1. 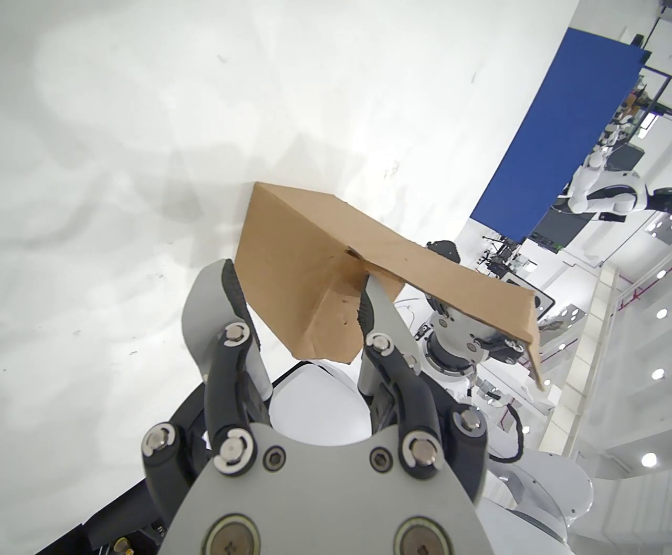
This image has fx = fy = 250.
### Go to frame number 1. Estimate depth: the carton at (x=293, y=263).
14.4 centimetres

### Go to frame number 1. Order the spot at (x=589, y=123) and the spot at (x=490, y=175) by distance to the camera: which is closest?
the spot at (x=490, y=175)

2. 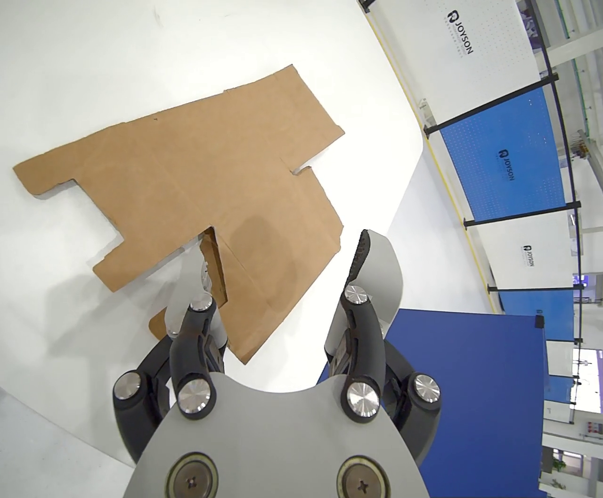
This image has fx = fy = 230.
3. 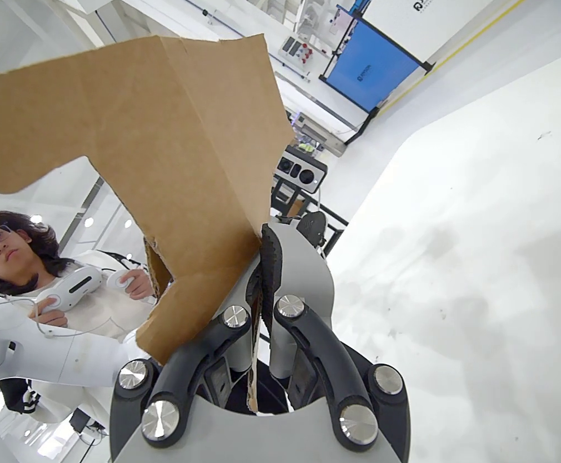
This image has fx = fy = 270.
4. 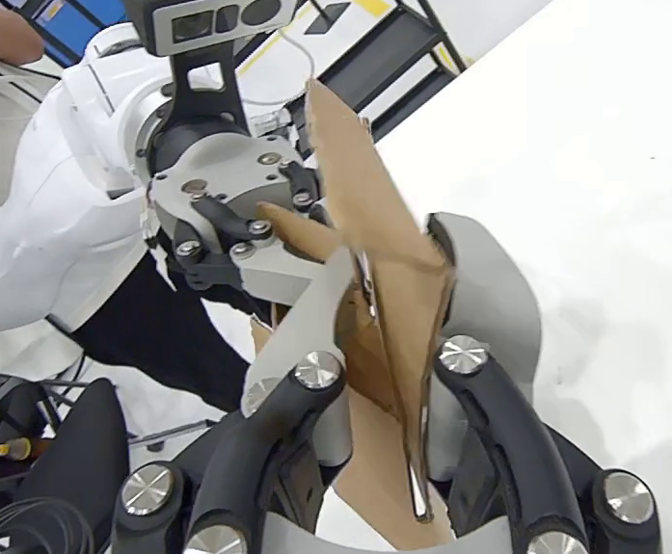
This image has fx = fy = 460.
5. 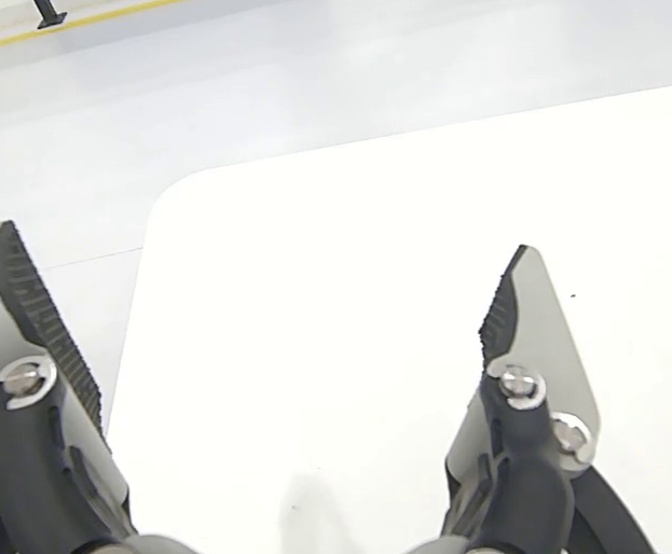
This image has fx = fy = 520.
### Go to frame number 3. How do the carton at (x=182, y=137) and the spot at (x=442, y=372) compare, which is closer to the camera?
the carton at (x=182, y=137)

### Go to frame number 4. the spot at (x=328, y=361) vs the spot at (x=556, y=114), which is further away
the spot at (x=556, y=114)

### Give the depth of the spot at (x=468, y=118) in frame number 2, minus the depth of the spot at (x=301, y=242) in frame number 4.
204.3 centimetres

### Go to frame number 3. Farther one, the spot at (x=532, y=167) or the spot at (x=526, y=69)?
the spot at (x=526, y=69)

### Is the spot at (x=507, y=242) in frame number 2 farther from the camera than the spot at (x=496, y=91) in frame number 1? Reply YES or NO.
YES

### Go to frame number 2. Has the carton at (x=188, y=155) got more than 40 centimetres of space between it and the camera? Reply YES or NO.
NO

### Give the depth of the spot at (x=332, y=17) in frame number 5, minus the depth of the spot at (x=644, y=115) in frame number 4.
169.8 centimetres

